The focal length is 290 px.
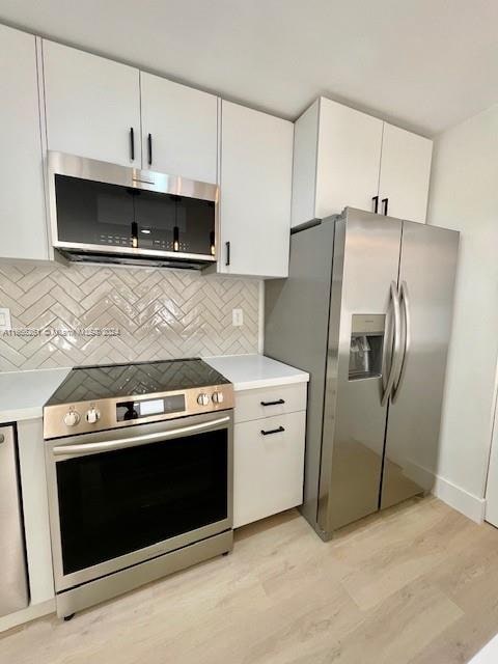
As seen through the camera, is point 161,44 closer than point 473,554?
Yes

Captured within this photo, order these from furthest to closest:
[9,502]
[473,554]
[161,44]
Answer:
[473,554] → [161,44] → [9,502]

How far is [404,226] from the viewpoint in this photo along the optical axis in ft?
5.01

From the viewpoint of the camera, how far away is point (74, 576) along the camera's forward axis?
1169mm

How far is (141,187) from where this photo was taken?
1354mm

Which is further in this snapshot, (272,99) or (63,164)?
(272,99)

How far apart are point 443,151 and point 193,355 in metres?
2.15

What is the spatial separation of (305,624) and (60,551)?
1.05 meters

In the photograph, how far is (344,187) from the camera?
1645mm

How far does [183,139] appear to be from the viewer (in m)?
1.49

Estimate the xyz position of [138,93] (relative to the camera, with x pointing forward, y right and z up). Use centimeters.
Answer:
(137, -53, 113)

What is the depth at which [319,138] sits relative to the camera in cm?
155

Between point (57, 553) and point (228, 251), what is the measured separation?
1558 mm

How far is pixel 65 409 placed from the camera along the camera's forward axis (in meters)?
1.08

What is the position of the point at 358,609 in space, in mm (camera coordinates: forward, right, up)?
(1275, 484, -1226)

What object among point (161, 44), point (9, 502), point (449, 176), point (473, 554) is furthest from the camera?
point (449, 176)

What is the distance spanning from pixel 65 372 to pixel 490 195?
2.61m

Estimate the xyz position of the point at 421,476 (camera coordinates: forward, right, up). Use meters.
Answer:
(1.89, 1.13, -0.95)

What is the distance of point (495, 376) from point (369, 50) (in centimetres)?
181

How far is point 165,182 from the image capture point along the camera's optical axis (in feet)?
4.58

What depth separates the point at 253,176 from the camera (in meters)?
1.68

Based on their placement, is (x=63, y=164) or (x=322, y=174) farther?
(x=322, y=174)

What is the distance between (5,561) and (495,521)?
8.25ft
